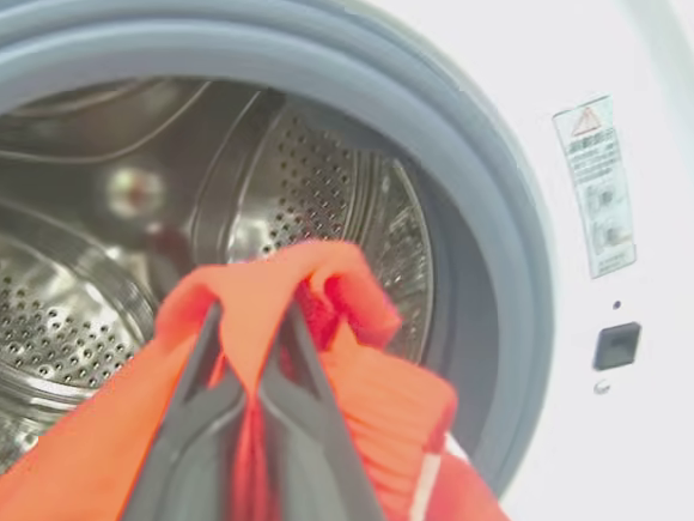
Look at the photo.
The distance from the camera to pixel <67, 273> is 56.5 cm.
The estimated distance from pixel <61, 374> to pixel <512, 165> is 54.7 cm.
Pixel <61, 374> has a depth from the camera of 60.6 cm.
